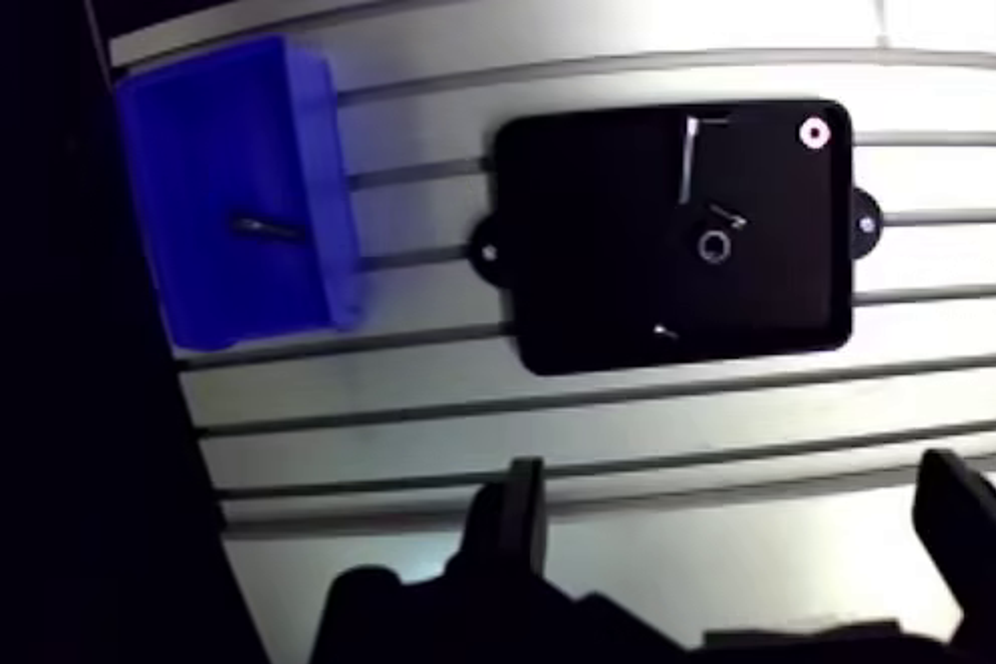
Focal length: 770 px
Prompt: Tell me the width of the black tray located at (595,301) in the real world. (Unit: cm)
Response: Maybe 15.2 cm.

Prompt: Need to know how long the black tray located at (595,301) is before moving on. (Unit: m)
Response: I'd say 0.247 m.

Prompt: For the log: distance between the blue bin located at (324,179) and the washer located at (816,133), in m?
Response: Straight line: 0.274 m.

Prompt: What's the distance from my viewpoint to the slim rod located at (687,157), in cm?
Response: I'd say 41.5 cm.

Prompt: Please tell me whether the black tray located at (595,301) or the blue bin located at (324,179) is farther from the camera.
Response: The more distant is the black tray.

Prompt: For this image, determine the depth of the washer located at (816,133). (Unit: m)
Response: 0.414 m.

